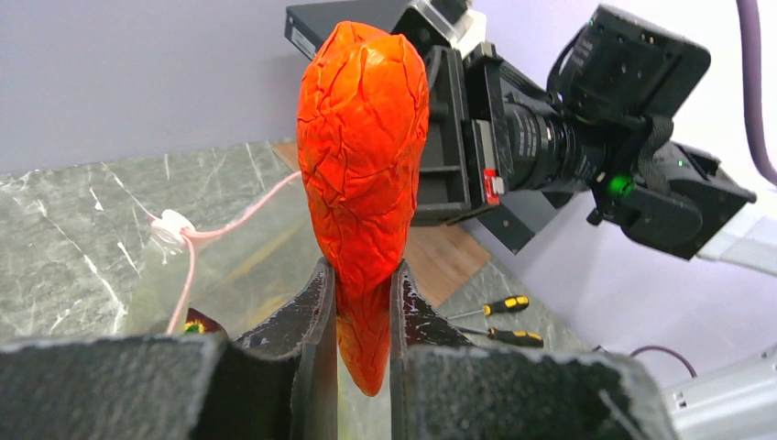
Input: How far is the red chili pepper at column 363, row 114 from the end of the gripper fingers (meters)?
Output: My estimate: 0.072 m.
